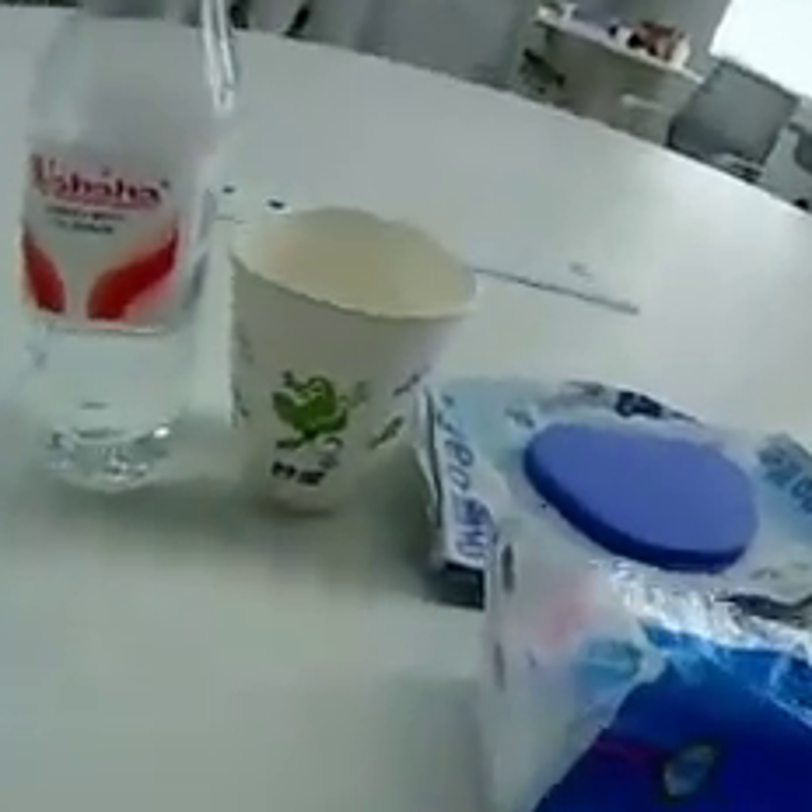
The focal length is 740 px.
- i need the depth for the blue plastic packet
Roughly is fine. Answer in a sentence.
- The distance between the camera and the blue plastic packet comes out to 16 cm.
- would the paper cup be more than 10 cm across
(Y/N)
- N
